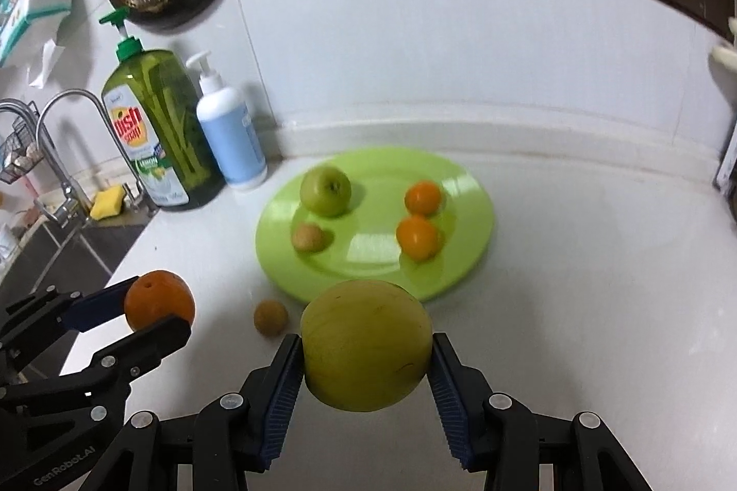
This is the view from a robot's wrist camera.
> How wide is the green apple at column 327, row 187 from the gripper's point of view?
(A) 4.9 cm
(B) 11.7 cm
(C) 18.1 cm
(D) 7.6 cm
A
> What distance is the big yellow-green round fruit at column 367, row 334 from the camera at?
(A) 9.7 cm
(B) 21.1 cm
A
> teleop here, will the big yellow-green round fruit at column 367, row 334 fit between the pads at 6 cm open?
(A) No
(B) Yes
B
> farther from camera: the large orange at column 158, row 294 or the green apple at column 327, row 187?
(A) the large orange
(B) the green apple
B
